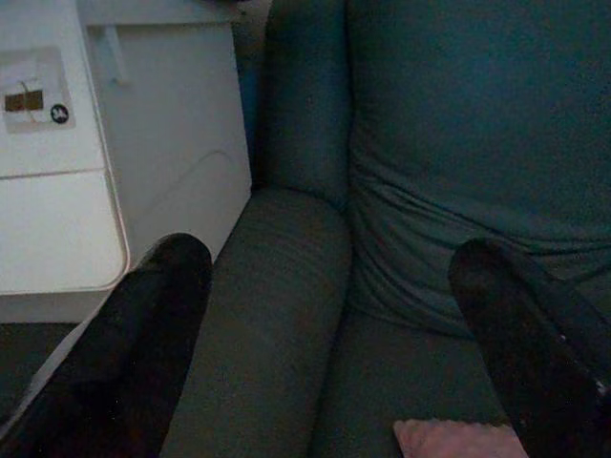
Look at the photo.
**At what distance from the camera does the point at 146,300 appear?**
approx. 0.07 meters

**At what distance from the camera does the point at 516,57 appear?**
approx. 0.46 meters

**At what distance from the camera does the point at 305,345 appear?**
approx. 0.43 meters

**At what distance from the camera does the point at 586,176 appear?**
approx. 0.50 meters

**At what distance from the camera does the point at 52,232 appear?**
approx. 0.24 meters

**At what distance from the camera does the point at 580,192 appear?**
approx. 0.50 meters

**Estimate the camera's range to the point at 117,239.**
approx. 0.25 meters

